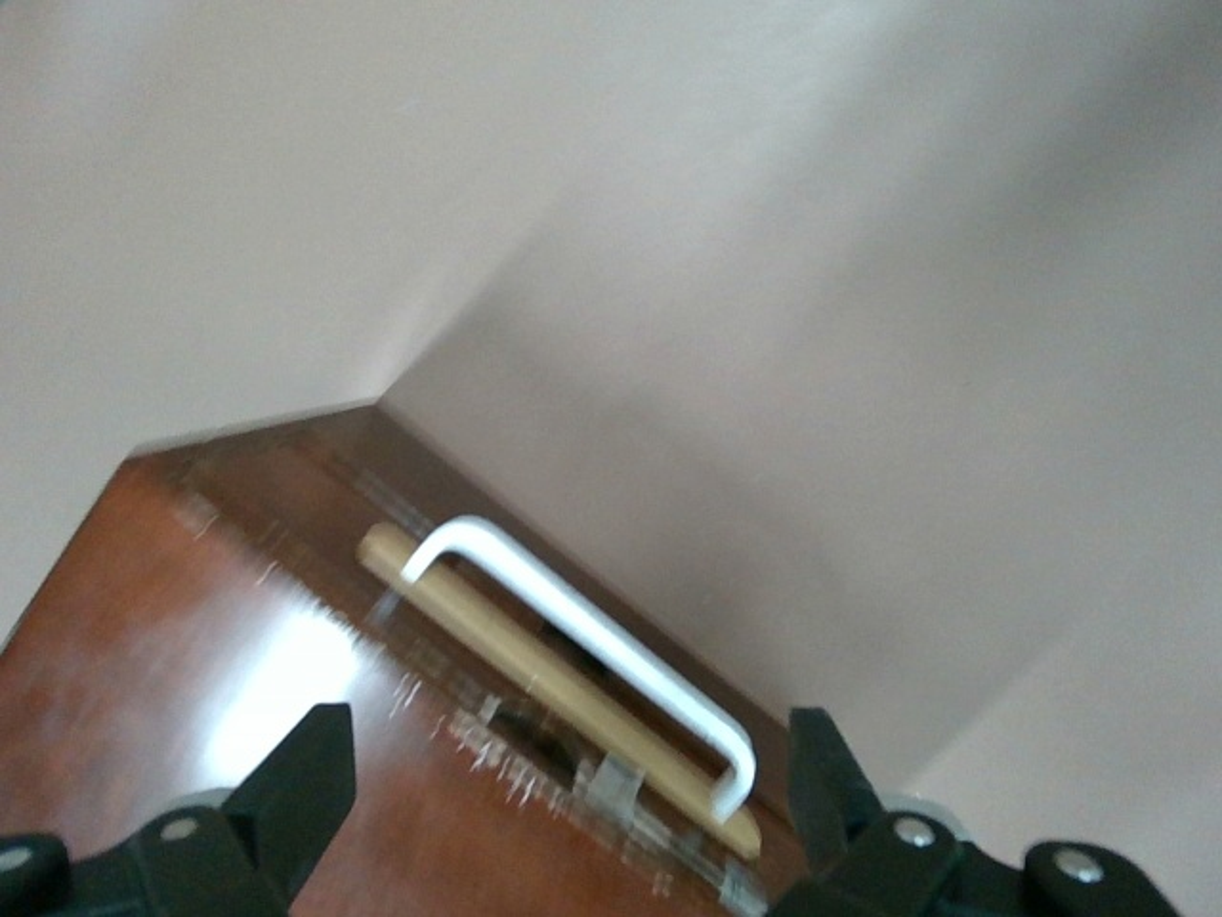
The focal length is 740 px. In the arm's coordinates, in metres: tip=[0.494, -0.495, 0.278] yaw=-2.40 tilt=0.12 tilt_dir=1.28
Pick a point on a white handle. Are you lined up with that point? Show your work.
White handle: pixel (468, 535)
Going straight down, the gripper lands at: (647, 501)
Offset right in the picture ≈ -0.059 m
Offset up in the picture ≈ 0.019 m, ignoring height (the point only appears below the landing spot because of the viewpoint)
Picture right, in the arm's axes = (cos(yaw), sin(yaw)) = (cos(-2.40), sin(-2.40)) = (-0.737, -0.675)
Picture up, in the arm's axes = (-sin(yaw), cos(yaw)) = (0.675, -0.737)
Move = offset right × picture right + offset up × picture up = -0.059 × (-0.737, -0.675) + 0.019 × (0.675, -0.737) = (0.056, 0.026) m
Target = tip + move = (0.494, -0.495) + (0.056, 0.026) = (0.550, -0.469) m
Length of the move = √(0.056² + 0.026²) = 0.062 m
Lined up (within 0.02 m)? 0.062 ≥ 0.02, so no
